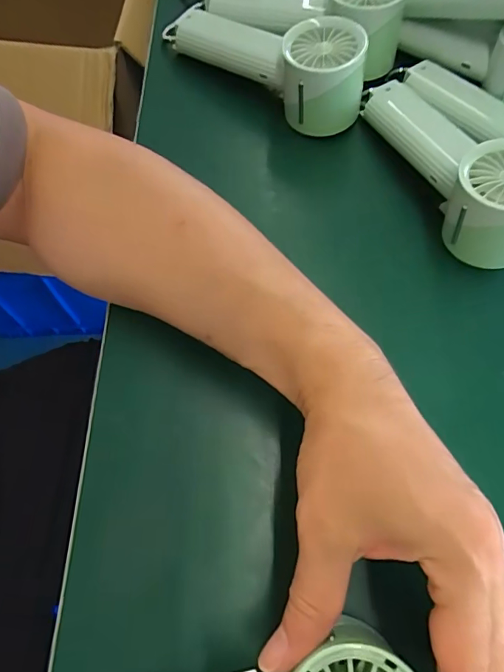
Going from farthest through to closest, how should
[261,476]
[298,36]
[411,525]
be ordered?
[298,36], [261,476], [411,525]

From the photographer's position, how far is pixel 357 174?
13.63 inches

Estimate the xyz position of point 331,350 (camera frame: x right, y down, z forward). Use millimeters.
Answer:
(37, 7, 213)

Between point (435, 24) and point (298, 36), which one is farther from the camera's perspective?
point (435, 24)

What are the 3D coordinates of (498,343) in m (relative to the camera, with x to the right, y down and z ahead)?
(0.178, 0.005, 0.328)

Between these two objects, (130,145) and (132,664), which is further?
(130,145)

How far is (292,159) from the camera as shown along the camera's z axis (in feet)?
1.184

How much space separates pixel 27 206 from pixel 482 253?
29.2 cm

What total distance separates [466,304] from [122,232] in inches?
9.82

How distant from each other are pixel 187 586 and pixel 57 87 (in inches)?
17.50

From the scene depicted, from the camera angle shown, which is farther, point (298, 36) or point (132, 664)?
point (298, 36)

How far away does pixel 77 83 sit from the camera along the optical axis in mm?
418

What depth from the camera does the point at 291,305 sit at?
0.738 ft

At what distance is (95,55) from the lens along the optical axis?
1.323ft

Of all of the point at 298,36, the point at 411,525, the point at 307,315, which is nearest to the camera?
the point at 411,525

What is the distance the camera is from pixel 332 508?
0.625ft

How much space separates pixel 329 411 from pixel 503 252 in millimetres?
179

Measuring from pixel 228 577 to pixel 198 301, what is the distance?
0.150 m

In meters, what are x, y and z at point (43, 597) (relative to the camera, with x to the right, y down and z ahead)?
(-0.168, 0.211, 0.379)

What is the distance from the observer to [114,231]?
0.258 meters

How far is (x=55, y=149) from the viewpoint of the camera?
266 millimetres

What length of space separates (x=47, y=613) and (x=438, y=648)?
0.324 meters

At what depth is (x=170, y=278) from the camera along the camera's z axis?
240mm
